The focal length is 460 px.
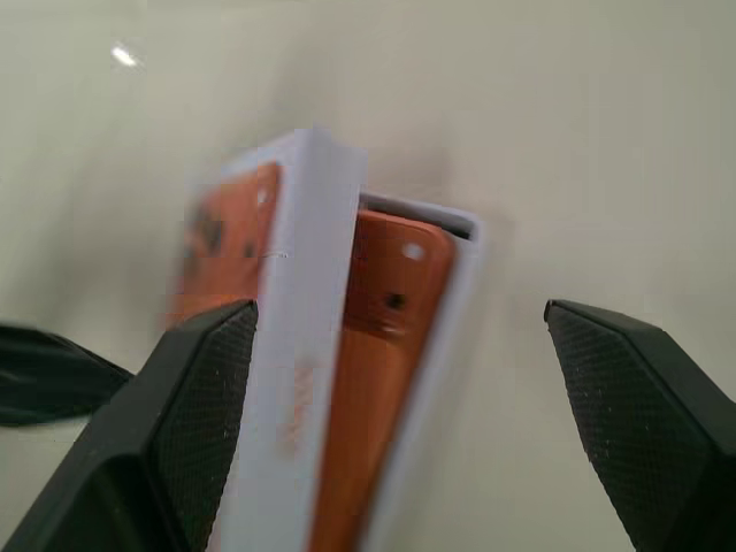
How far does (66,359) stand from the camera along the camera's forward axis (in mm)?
148

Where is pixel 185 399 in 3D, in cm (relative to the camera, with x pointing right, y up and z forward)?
(-2.5, -1.7, 6.3)

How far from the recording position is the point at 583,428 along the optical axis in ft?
0.282

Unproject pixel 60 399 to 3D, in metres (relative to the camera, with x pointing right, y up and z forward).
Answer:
(-0.098, -0.040, 0.145)

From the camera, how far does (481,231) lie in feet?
0.586

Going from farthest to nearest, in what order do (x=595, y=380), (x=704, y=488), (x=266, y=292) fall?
(x=266, y=292)
(x=595, y=380)
(x=704, y=488)

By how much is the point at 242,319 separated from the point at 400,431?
0.098 meters

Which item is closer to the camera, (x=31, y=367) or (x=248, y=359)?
(x=248, y=359)

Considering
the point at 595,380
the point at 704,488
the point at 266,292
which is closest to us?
the point at 704,488

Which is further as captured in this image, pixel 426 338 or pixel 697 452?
pixel 426 338

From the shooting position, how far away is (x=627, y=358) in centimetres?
7.1

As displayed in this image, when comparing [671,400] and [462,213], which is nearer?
[671,400]

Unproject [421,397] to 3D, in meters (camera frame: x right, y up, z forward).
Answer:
(0.022, -0.045, 0.167)

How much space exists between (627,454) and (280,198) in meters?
0.118

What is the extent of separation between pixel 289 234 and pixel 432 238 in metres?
0.056

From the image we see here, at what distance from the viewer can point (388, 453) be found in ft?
0.538

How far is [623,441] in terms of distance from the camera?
72mm

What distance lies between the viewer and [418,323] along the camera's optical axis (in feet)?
0.544

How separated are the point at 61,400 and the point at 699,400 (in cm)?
16.8

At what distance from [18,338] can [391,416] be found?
12.9 cm

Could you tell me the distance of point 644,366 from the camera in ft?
0.222

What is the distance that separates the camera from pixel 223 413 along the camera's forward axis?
0.078 metres

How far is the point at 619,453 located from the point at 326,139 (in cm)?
12.3
